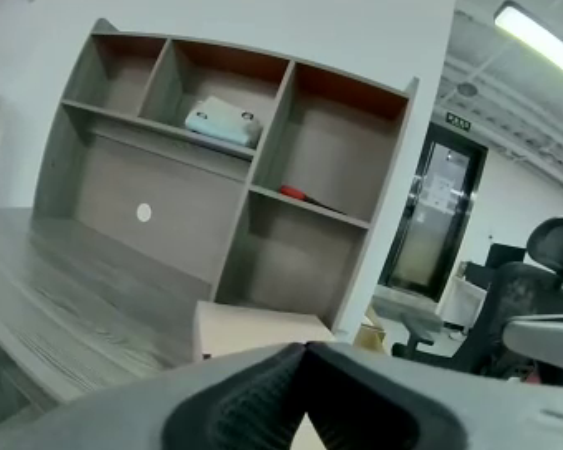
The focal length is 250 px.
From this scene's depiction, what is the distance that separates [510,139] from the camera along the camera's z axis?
2.524 meters

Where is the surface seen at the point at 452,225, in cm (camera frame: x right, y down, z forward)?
(240.0, 1.5, 304.0)

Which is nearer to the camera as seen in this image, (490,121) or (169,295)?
(169,295)

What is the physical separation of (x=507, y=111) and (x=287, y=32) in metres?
3.275

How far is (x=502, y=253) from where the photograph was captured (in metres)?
2.268

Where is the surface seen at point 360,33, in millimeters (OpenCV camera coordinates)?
(198, -512, 546)

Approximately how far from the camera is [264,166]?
524 millimetres

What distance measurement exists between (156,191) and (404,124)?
2.055ft

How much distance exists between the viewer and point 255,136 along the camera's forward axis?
1.659ft

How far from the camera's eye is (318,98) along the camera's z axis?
57.3cm

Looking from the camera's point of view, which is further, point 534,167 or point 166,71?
point 534,167

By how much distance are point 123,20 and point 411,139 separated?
3.252 feet

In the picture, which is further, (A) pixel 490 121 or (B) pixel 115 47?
(A) pixel 490 121

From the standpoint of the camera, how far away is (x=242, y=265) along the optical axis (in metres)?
0.621

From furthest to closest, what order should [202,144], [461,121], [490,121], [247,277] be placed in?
[490,121] → [461,121] → [247,277] → [202,144]

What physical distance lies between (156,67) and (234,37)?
23.8 centimetres

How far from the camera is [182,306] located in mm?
487

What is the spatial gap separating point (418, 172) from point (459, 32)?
6.106ft

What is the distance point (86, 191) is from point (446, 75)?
113.65 inches

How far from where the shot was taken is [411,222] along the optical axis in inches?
122.85

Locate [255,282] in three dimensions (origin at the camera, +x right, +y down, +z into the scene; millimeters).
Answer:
(-66, 145, 628)

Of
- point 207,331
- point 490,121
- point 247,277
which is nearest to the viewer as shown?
point 207,331

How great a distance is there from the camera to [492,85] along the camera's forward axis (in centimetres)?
176.4
